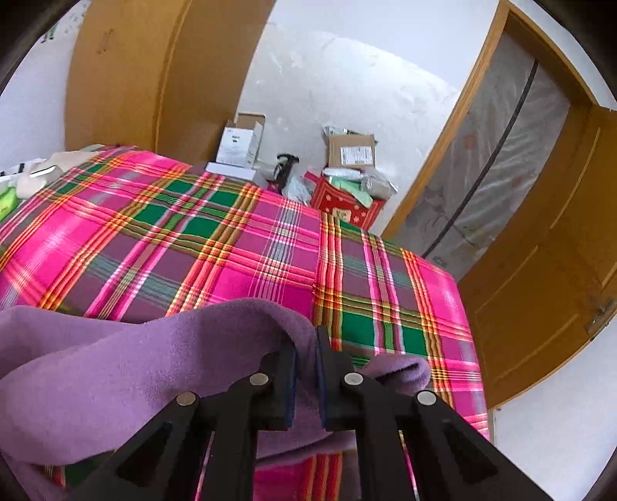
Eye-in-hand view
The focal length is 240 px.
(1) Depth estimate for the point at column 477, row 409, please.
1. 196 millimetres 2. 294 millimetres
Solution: 1. 196 millimetres
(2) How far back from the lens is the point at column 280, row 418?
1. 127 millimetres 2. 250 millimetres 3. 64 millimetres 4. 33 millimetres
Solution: 3. 64 millimetres
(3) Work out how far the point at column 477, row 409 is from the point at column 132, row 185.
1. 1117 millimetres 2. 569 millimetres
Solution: 2. 569 millimetres
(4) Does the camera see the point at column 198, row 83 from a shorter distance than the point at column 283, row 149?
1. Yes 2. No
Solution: 1. Yes
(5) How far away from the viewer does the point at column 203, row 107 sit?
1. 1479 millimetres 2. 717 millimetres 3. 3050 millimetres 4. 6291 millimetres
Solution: 2. 717 millimetres
